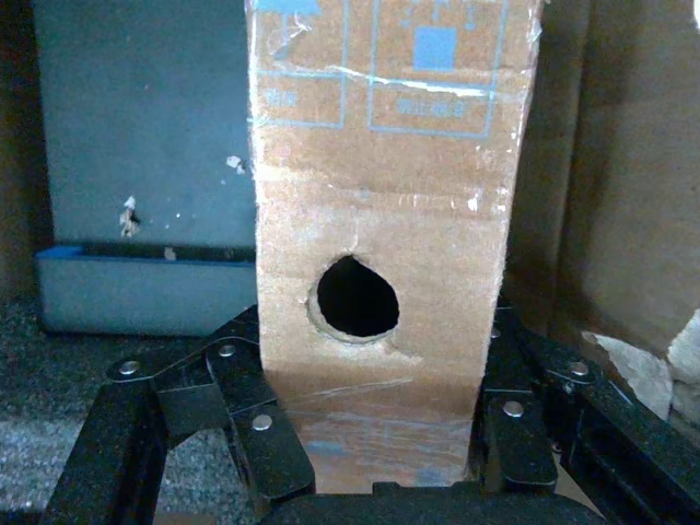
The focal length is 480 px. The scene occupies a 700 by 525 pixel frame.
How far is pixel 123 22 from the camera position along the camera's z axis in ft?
0.666

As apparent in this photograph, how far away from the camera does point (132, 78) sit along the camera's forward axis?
0.682 feet

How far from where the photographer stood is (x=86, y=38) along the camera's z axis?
20.4 cm

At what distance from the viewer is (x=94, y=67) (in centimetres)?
20.7

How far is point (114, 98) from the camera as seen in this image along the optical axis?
21.0cm
